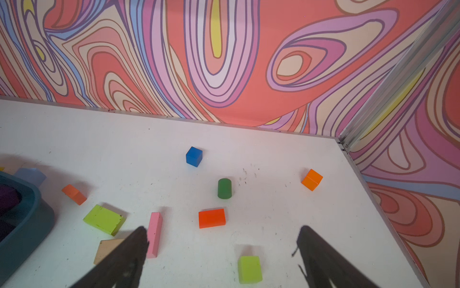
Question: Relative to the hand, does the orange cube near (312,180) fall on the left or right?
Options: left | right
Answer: right

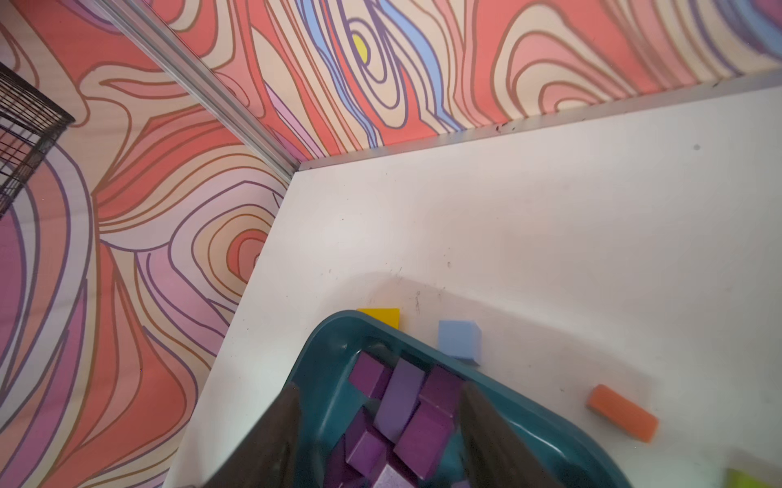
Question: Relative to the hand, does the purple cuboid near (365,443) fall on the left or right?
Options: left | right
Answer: left

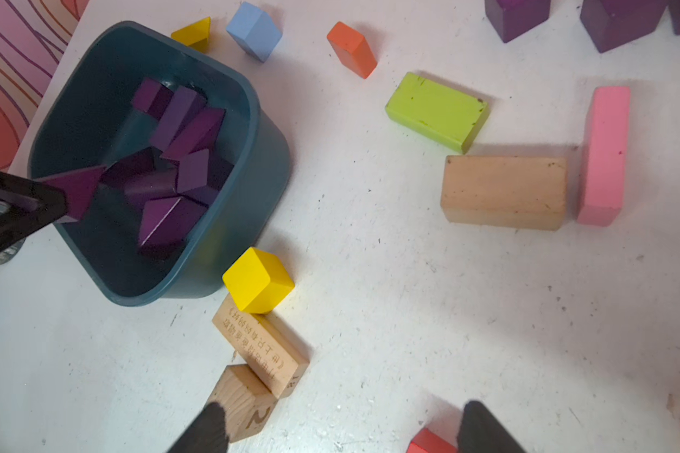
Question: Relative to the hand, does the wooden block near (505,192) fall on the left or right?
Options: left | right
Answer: right

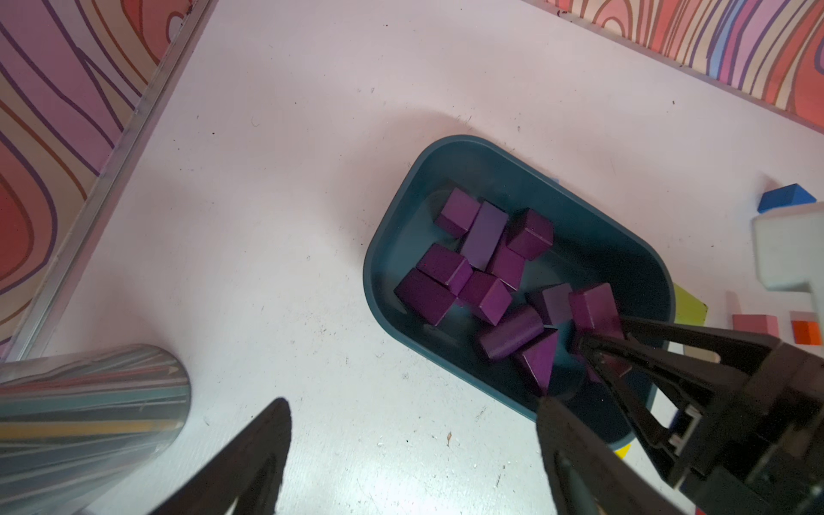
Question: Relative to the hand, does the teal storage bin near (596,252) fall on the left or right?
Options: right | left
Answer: right

